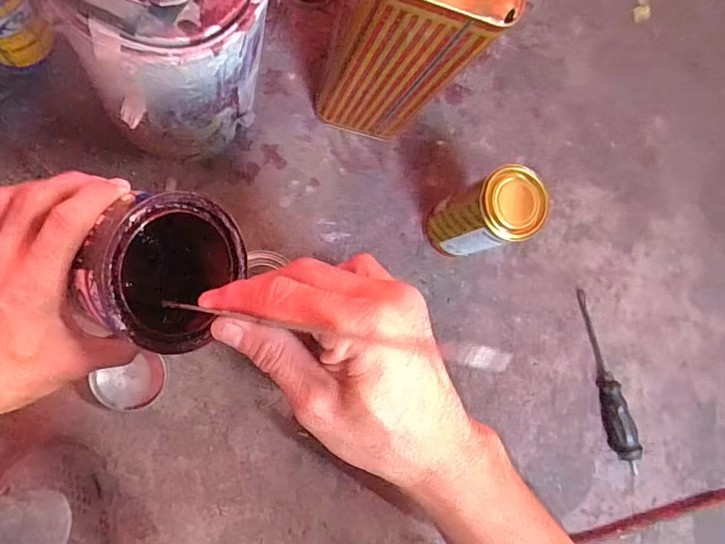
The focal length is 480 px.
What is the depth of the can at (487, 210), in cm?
51.3
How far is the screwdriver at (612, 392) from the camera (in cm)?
59.9
